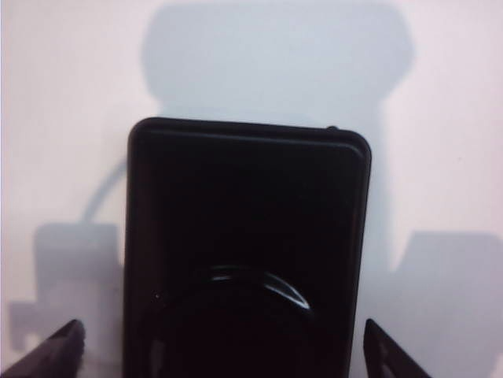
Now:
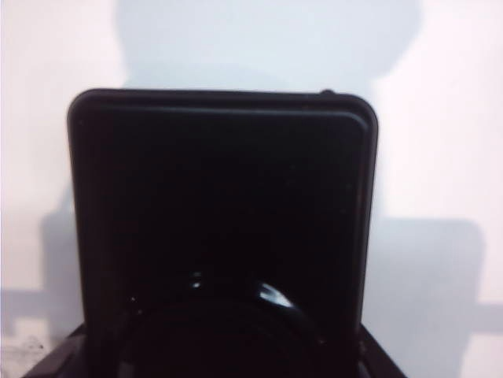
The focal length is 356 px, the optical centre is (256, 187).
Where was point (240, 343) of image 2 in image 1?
moved
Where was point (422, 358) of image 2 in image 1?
out of view
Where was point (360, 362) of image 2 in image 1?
on the gripper
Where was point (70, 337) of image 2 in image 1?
on the gripper
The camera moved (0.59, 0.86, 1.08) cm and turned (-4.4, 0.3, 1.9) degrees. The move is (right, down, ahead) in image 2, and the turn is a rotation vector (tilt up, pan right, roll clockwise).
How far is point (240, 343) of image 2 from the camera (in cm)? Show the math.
Same point in image 1: it moved, so can't triangulate
Depth ≈ 8.3 cm
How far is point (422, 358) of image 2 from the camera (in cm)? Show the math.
Same point in image 1: out of view, so can't triangulate
Depth ≈ 12.3 cm
